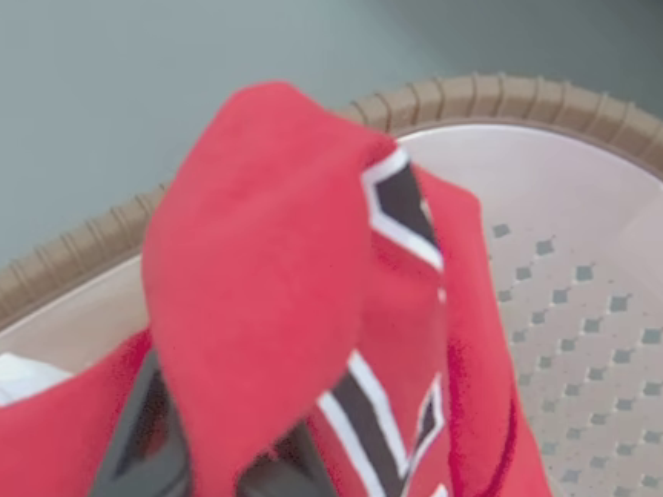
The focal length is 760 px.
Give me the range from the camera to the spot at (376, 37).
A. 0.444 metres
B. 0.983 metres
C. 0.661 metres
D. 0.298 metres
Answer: A.
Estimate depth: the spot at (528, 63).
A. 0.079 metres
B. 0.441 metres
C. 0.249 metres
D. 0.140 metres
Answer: B.
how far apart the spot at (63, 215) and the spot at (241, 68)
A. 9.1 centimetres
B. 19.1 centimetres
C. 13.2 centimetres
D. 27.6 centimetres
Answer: C.
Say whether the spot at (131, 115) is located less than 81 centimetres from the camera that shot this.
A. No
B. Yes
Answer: B.
